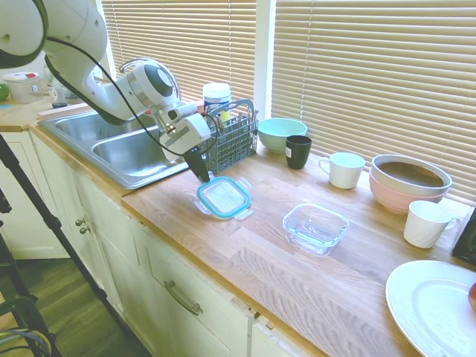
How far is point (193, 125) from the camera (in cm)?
71.7
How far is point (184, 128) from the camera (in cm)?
75.5
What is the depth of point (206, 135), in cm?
73.3
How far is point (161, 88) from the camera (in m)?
0.673
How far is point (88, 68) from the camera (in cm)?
51.2
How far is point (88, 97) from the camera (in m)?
0.602
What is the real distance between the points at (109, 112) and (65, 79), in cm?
14.3
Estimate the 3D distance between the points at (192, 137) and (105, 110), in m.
0.209
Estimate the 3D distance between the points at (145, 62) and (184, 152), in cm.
24.9
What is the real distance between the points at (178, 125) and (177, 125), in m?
0.002
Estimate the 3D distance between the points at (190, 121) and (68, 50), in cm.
30.9
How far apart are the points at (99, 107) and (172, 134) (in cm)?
20.3
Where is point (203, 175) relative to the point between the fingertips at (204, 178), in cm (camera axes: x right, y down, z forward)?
-0.3, -0.8, -1.3
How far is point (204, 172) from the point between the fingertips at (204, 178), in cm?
2.1
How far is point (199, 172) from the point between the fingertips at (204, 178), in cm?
2.8
